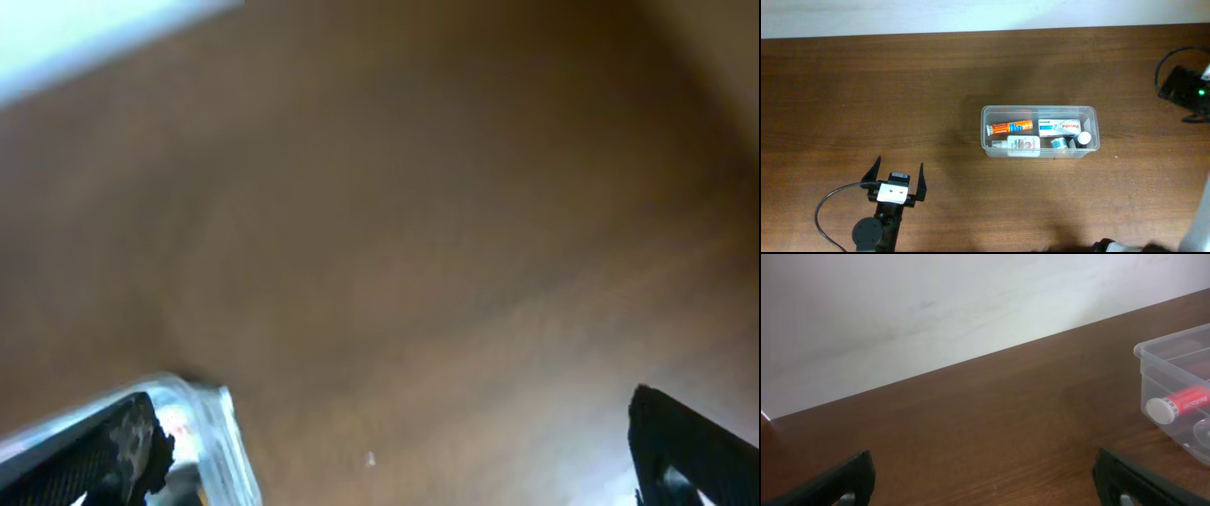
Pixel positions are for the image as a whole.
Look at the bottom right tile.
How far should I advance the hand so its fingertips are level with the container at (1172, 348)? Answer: 20.2 cm
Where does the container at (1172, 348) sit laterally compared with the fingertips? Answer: Right 23.4 cm
